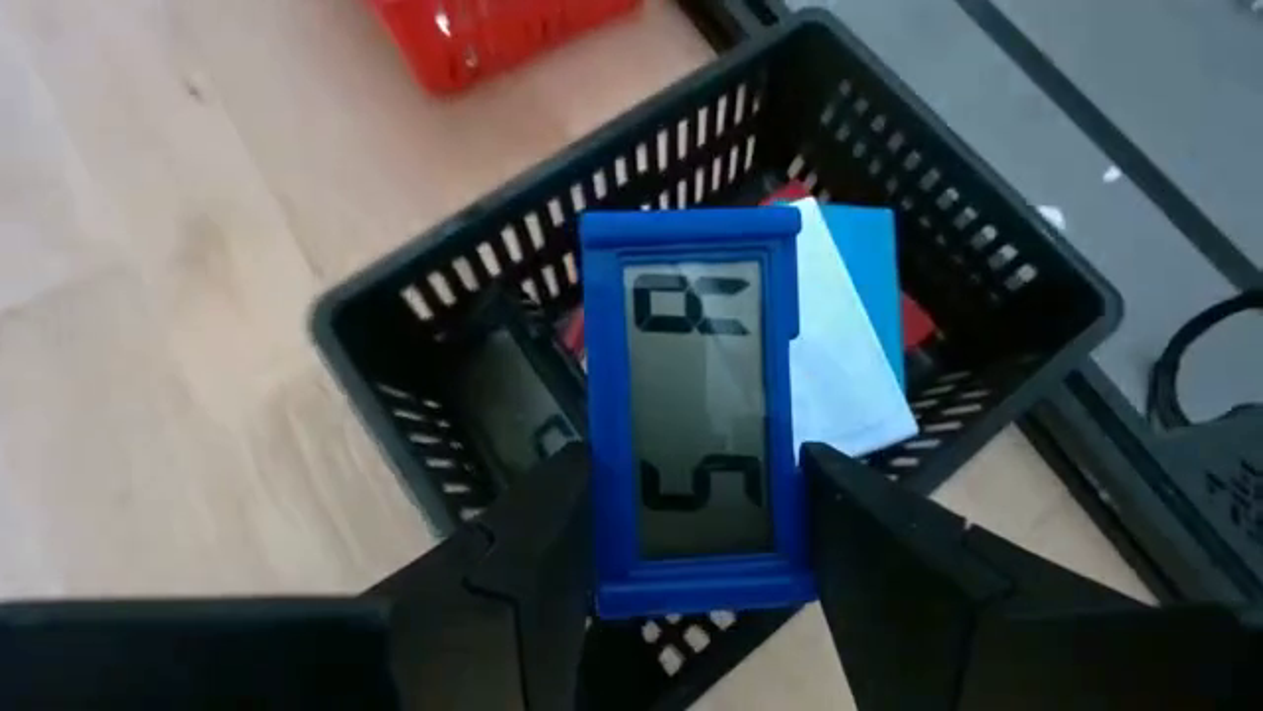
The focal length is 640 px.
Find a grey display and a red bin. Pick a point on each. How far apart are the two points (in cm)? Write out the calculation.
Grey display: at (695, 299), depth ≈ 9.8 cm
Red bin: at (462, 38), depth ≈ 19.6 cm
Difference in the image plane ≈ 10.9 cm
Depth difference = 19.6 − 9.8 = 9.8 cm
Straight-line distance = √(difference in the image plane² + depth difference²) = √(10.9² + 9.8²) = 14.7 cm
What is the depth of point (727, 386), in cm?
9.9
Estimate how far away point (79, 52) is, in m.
0.22
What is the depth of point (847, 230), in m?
0.16
